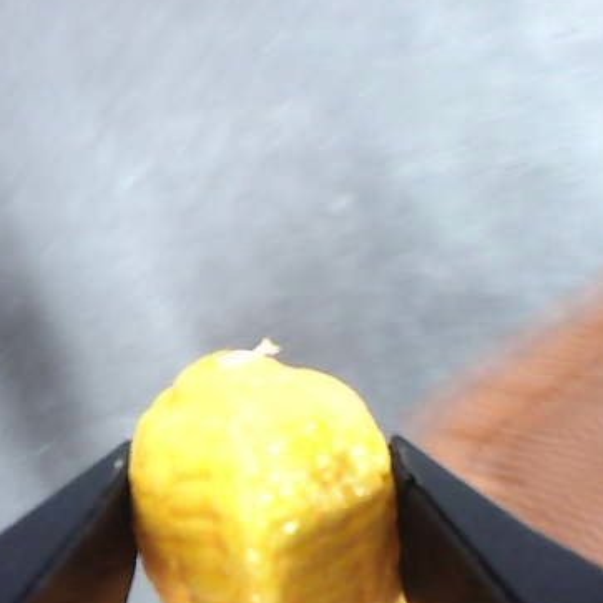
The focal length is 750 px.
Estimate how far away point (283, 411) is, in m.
0.108
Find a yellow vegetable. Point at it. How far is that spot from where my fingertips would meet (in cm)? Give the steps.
Where the fingertips would meet: at (264, 462), depth ≈ 13.3 cm
Yellow vegetable: at (261, 479), depth ≈ 10.1 cm
Ahead = object depth − fingertip depth = 10.1 − 13.3 = -3.2 cm
Right of the fingertips ≈ 0.0 cm
Down from the fingertips ≈ -0.4 cm
Straight-line distance = √(ahead² + right² + down²) = √((-3.2)² + 0.0² + (-0.4)²) = 3.2 cm
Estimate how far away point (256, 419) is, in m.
0.106
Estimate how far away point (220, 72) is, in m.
0.554
